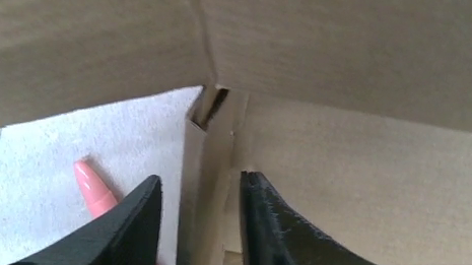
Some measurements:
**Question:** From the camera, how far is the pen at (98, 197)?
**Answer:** 17.0 centimetres

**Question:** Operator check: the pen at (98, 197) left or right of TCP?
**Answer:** left

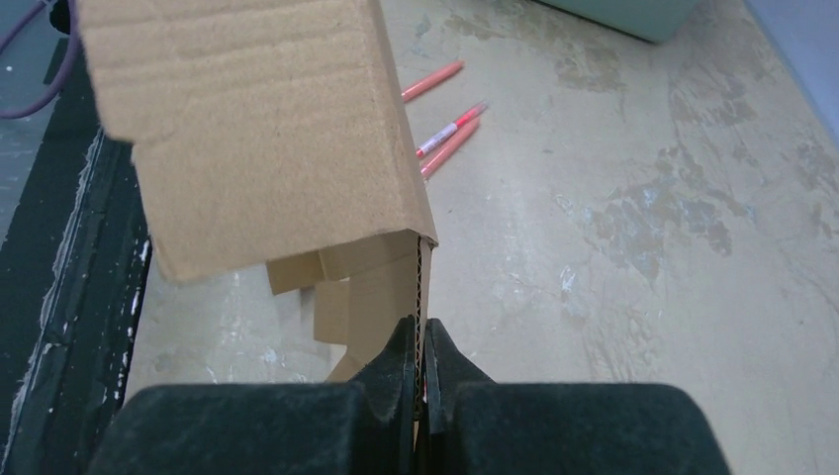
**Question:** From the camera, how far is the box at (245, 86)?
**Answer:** 8.3 centimetres

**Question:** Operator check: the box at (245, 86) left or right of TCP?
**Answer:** left

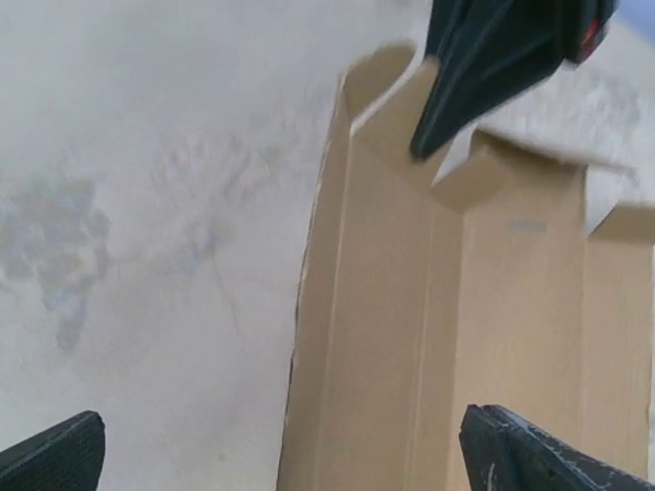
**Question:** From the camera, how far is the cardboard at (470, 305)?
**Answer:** 39.0 centimetres

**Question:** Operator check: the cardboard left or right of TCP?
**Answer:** right

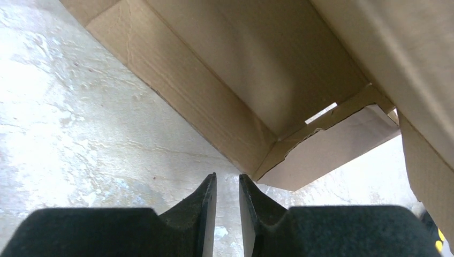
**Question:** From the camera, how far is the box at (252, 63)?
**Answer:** 17.8 centimetres

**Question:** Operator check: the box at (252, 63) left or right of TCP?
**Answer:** right

